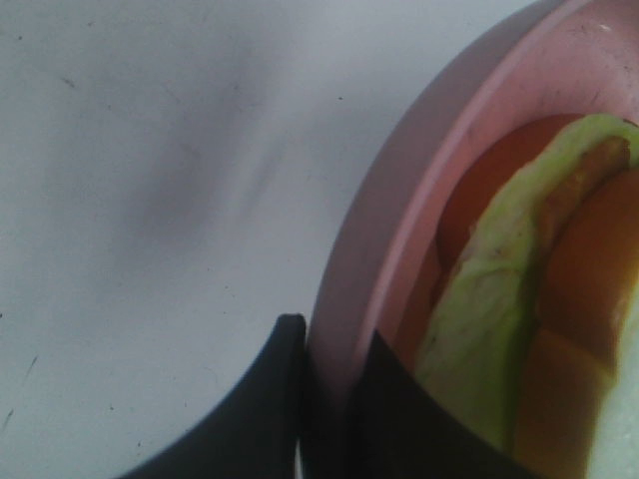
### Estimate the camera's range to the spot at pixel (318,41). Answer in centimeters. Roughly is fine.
28 centimeters.

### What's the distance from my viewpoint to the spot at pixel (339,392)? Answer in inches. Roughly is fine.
4 inches.

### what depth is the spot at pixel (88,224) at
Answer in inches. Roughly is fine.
9 inches.

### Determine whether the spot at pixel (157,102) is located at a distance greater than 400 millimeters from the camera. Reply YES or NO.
NO.

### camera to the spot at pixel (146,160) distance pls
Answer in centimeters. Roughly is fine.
23 centimeters.

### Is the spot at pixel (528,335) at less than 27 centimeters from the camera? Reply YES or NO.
YES.

